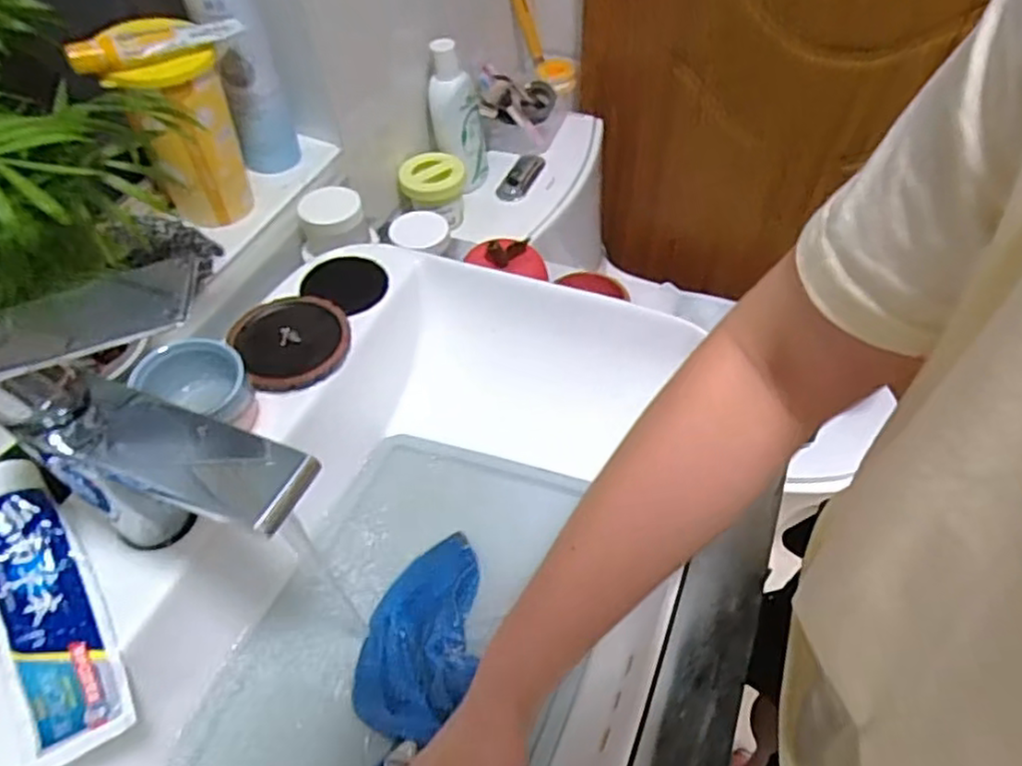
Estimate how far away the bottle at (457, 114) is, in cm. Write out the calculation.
Opposite edges: (441, 38), (467, 190)
Actual size ~ 19.9 cm
Size in the image = sqrt((467 - 441)**2 + (190 - 38)**2) = 154 px
Focal length ~ 690 px
Distance from the camera = focal length * actual size / size in the image = 690 * 19.9 / 154 = 89.2 cm
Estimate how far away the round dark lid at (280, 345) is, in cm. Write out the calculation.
Opposite edges: (225, 339), (351, 339)
Actual size ~ 9.7 cm
Size in the image = 351 - 225 = 126 px
Distance from the camera = focal length * actual size / size in the image = 690 * 9.7 / 126 = 53.1 cm
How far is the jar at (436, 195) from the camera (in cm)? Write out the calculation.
Opposite edges: (451, 154), (451, 229)
Actual size ~ 9.5 cm
Size in the image = 229 - 154 = 75 px
Distance from the camera = focal length * actual size / size in the image = 690 * 9.5 / 75 = 87.4 cm
